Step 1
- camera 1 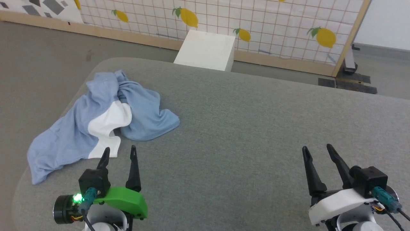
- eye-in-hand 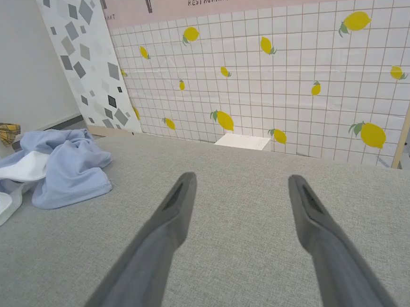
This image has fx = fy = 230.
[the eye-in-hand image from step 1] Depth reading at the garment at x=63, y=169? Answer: 0.403 meters
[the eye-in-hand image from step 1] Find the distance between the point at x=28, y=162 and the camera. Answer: 0.422 meters
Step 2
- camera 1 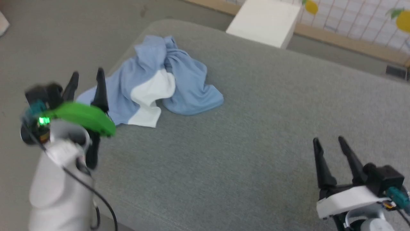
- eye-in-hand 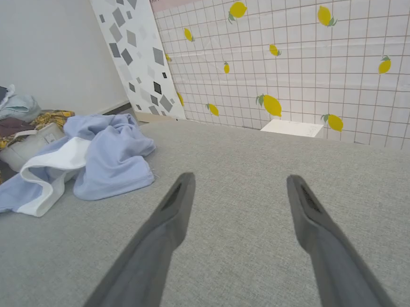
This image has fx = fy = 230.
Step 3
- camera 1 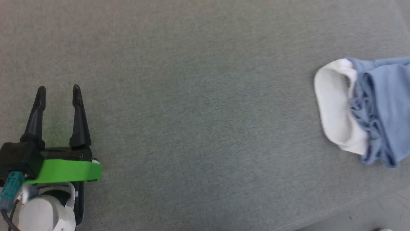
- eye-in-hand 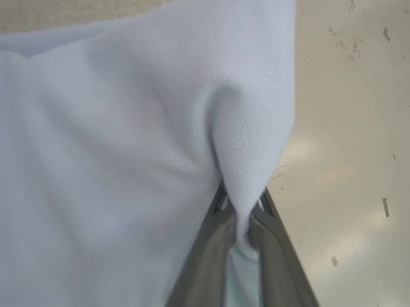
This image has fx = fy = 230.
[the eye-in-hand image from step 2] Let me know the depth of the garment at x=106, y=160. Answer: 0.360 meters
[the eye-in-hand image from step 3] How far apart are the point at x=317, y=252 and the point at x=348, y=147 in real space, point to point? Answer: 0.155 meters
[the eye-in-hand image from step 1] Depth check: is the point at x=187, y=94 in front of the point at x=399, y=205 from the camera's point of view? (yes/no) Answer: no
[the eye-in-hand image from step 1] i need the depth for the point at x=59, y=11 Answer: 1.291 meters
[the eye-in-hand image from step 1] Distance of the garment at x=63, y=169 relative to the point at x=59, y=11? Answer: 1.290 meters
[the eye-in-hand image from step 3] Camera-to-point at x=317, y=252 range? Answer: 0.311 meters
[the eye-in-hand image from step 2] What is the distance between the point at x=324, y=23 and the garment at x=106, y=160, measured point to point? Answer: 0.724 meters
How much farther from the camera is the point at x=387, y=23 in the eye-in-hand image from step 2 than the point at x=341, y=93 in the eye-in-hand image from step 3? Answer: 0.257 meters
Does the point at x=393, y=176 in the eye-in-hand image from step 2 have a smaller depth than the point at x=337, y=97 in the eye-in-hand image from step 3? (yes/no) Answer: yes
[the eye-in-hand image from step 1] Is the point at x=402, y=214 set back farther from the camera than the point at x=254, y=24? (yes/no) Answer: no
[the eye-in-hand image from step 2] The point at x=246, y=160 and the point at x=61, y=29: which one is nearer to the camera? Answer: the point at x=246, y=160
